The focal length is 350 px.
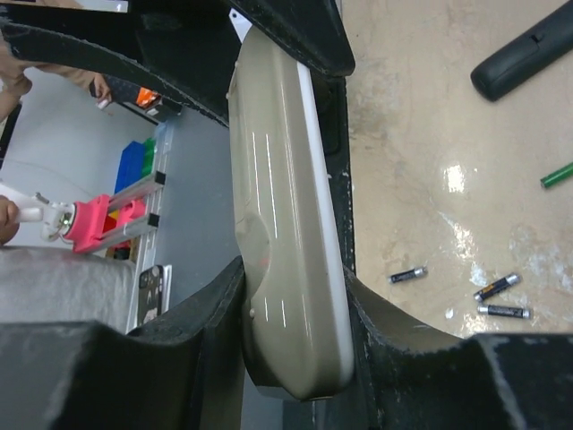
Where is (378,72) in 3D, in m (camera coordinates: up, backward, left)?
(0.214, -0.505, -0.122)

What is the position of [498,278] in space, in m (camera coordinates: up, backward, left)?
(-0.056, -0.337, -0.197)

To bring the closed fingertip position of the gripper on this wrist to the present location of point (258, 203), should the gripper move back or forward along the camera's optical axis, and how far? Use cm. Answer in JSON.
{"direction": "back", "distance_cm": 4.1}

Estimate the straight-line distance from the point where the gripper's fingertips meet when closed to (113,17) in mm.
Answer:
130

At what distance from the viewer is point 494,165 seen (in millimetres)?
366

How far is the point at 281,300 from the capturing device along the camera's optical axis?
0.308ft

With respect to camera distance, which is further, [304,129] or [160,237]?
[160,237]

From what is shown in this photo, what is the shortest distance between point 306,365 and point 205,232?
0.615 m

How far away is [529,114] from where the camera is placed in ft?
1.169

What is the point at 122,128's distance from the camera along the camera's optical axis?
8.171 ft

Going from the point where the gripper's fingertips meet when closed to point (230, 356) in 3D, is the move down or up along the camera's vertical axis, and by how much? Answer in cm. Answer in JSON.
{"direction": "down", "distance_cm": 1.9}

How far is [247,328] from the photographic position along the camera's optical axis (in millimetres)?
109

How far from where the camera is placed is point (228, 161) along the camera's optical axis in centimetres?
68.8

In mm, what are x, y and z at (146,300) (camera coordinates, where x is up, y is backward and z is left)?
(-169, -738, 310)

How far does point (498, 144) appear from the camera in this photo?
36.9 cm

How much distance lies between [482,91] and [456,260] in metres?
0.190

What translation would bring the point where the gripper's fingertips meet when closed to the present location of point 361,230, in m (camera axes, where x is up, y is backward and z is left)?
(0.005, -0.304, -0.088)

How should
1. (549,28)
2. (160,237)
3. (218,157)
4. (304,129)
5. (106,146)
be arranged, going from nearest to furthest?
(304,129)
(549,28)
(218,157)
(160,237)
(106,146)

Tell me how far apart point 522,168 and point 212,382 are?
0.377m

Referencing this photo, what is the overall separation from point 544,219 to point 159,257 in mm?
694

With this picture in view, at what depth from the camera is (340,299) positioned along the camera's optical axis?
0.092m

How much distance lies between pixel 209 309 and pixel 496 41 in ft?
1.519

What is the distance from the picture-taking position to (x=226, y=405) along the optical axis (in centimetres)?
9.1

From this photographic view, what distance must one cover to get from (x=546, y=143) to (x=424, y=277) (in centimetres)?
17.7

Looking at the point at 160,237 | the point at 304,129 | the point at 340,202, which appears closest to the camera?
the point at 304,129

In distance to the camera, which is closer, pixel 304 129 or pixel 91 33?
pixel 304 129

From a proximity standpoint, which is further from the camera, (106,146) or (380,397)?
(106,146)
